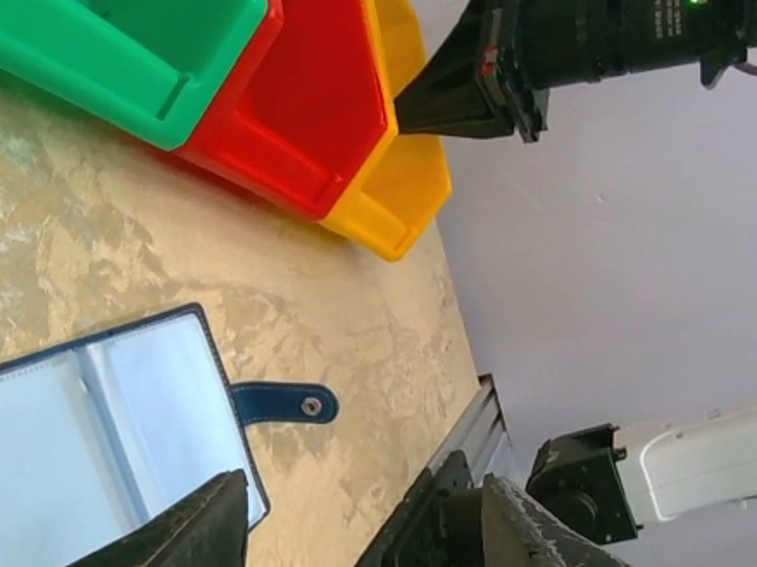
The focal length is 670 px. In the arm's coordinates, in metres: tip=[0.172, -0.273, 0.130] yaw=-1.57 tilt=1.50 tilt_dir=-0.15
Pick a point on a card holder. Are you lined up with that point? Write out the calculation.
Card holder: at (137, 364)
Spot straight below the gripper: (10, 557)
Gap right in the image ≈ 0.025 m
Gap up in the image ≈ 0.080 m
Image right, in the arm's axes = (cos(yaw), sin(yaw)) = (cos(-1.57), sin(-1.57)) = (0.001, -1.000)
Image up, in the arm's axes = (-sin(yaw), cos(yaw)) = (1.000, 0.001)
Move = gap right · image right + gap up · image up = 0.025 · (0.001, -1.000) + 0.080 · (1.000, 0.001) = (0.080, -0.025) m
Target = tip + move = (0.172, -0.273) + (0.080, -0.025) = (0.252, -0.298) m
Distance to move = √(0.080² + (-0.025)²) = 0.084 m
Lined up (within 0.02 m)? 0.084 ≥ 0.02, so no
